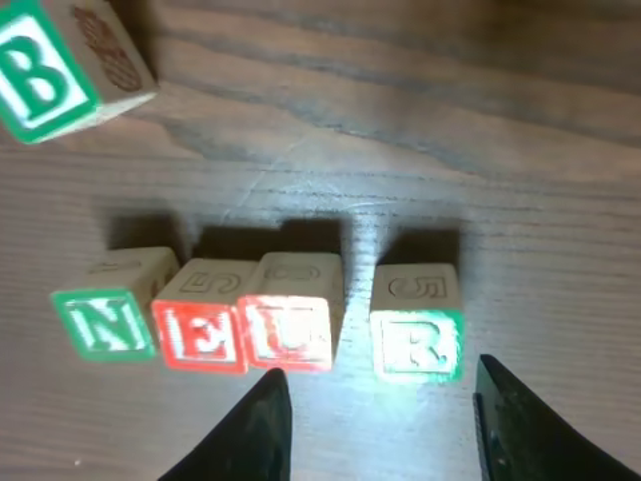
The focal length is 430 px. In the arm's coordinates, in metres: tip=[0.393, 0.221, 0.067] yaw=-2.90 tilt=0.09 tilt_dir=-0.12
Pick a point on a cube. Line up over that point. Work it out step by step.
Cube: at (102, 301)
Going straight down, the gripper lands at: (385, 270)
Error right in the picture ≈ -0.094 m
Error up in the picture ≈ -0.008 m
Picture right, in the arm's axes = (cos(yaw), sin(yaw)) = (cos(-2.90), sin(-2.90)) = (-0.971, -0.239)
Picture up, in the arm's axes = (-sin(yaw), cos(yaw)) = (0.239, -0.971)
Move = error right * picture right + error up * picture up = -0.094 * (-0.971, -0.239) + (-0.008) * (0.239, -0.971) = (0.089, 0.030) m
Goal = tip + move = (0.393, 0.221) + (0.089, 0.030) = (0.482, 0.251) m
Length of the move = sqrt(0.089^2 + 0.030^2) = 0.094 m
Lined up already (within 0.02 m)? 0.094 >= 0.02, so no
